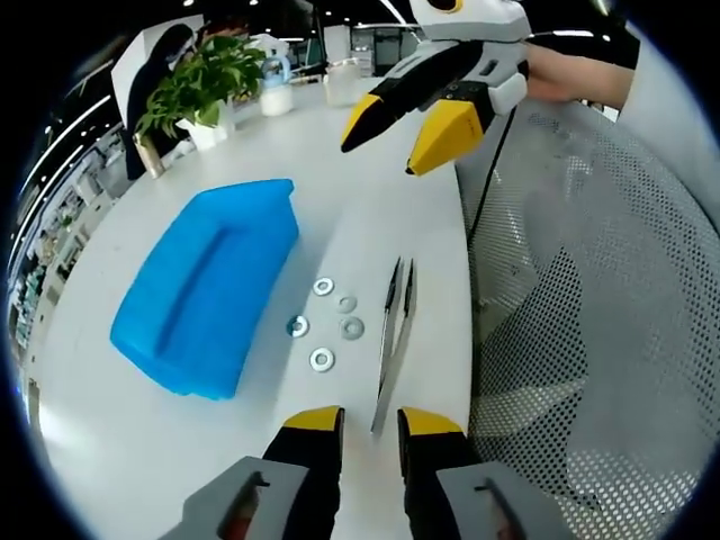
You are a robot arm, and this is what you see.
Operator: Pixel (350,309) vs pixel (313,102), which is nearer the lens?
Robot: Pixel (350,309)
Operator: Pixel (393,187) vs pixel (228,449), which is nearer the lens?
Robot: Pixel (228,449)
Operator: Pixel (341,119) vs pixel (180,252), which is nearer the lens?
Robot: Pixel (180,252)
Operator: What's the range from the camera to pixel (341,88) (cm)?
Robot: ~41.9 cm
